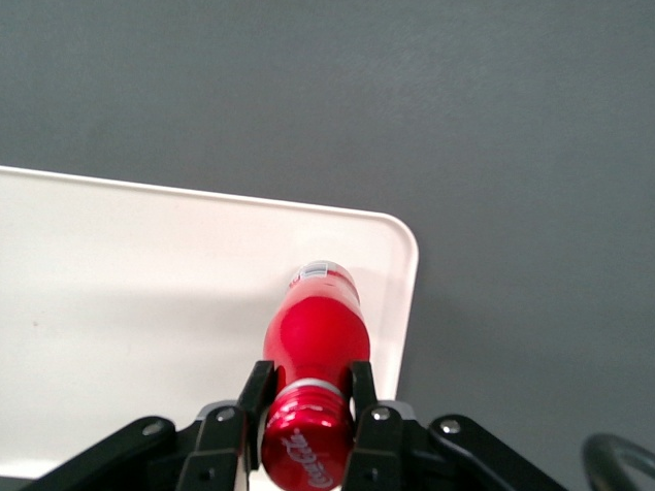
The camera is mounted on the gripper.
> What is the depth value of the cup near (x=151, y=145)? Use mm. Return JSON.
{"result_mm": null}
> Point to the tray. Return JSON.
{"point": [122, 288]}
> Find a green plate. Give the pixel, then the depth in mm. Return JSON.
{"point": null, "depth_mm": null}
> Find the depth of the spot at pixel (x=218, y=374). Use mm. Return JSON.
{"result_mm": 340}
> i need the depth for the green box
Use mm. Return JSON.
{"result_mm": null}
